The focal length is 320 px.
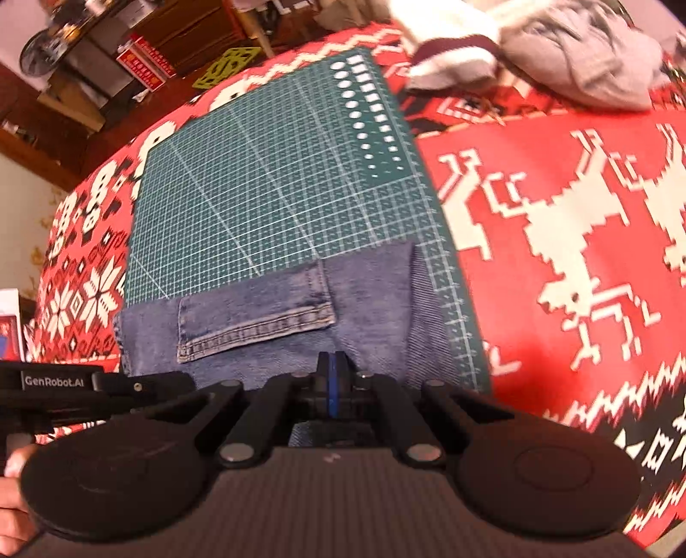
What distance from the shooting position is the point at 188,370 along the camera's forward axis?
7.52 inches

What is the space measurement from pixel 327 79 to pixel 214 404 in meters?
0.305

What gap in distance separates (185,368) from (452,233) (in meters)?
0.193

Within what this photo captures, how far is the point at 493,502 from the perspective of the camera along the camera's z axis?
37 millimetres

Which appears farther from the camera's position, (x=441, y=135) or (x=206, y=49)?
(x=206, y=49)

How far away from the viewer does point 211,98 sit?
0.339 meters

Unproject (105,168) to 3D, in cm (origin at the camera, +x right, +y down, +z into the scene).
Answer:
(-36.8, -18.5, 40.1)

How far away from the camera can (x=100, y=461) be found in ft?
0.137

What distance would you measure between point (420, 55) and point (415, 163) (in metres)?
0.102

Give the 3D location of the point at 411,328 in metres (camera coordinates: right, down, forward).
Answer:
(0.042, 0.024, 0.162)

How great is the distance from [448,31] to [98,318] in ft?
1.448

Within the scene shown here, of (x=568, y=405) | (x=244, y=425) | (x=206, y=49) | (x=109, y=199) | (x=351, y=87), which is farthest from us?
(x=206, y=49)

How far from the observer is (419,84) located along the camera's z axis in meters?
0.217

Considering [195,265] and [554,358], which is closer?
[554,358]

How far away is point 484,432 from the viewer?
5.7cm

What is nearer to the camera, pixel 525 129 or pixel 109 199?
pixel 525 129

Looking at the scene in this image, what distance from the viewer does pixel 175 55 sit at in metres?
1.343

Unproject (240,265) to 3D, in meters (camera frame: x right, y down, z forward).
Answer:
(-0.068, -0.013, 0.236)

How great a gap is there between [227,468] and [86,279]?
410 millimetres

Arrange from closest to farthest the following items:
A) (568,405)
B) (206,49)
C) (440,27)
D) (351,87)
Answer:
1. (568,405)
2. (440,27)
3. (351,87)
4. (206,49)

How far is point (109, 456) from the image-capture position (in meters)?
0.044

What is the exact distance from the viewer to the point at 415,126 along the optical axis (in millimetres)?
220

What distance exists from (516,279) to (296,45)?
1459 millimetres
